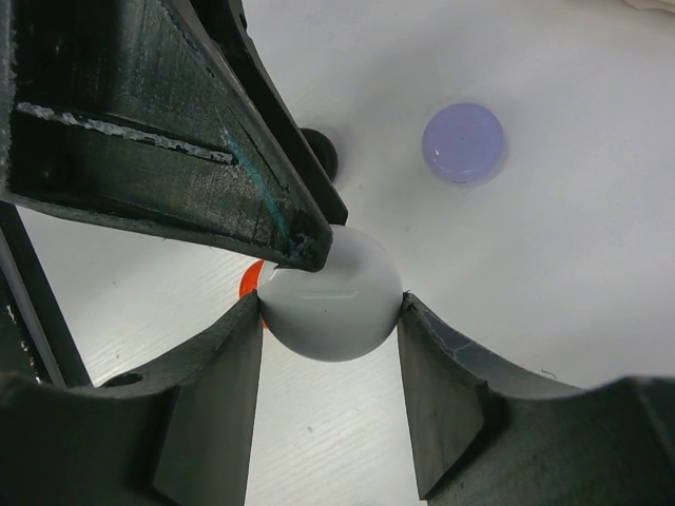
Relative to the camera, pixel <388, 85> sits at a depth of 0.280 meters.
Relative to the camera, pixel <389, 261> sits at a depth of 0.135 meters.
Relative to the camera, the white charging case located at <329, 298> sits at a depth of 0.129 meters.
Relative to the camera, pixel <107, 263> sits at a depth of 0.331 meters.
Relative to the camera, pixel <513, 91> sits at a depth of 0.260 meters.
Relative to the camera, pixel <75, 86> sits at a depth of 0.097 meters.
